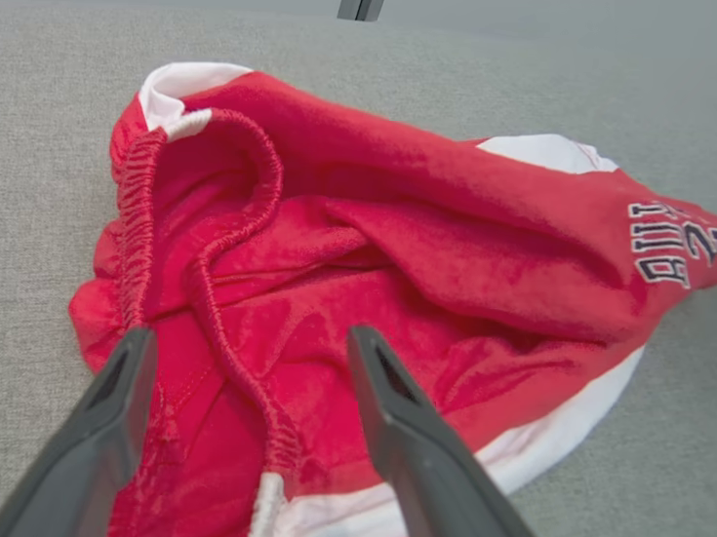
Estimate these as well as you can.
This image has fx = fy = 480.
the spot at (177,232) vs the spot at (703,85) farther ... spot at (703,85)
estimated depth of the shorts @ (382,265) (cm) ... 20.1
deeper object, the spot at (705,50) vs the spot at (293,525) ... spot at (705,50)
